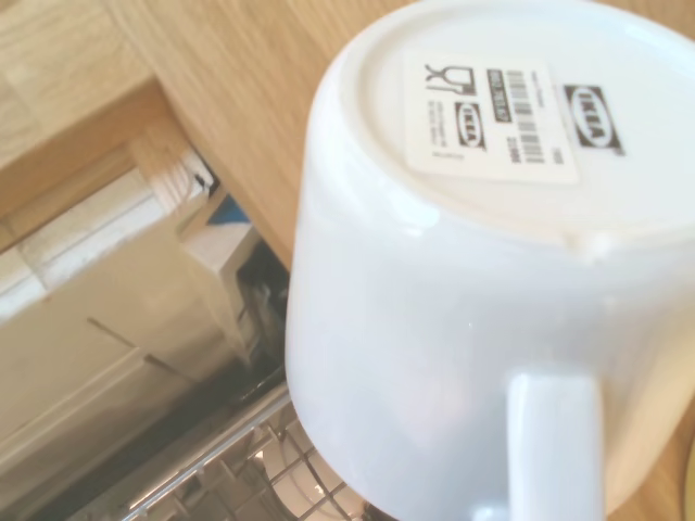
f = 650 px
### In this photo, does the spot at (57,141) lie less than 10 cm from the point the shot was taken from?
no

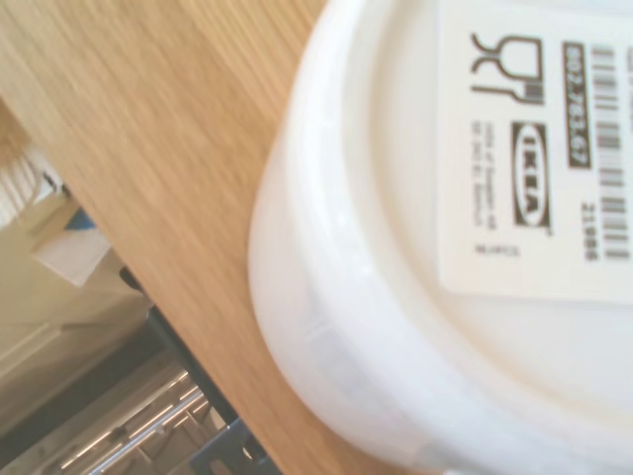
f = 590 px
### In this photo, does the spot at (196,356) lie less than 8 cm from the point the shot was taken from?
no

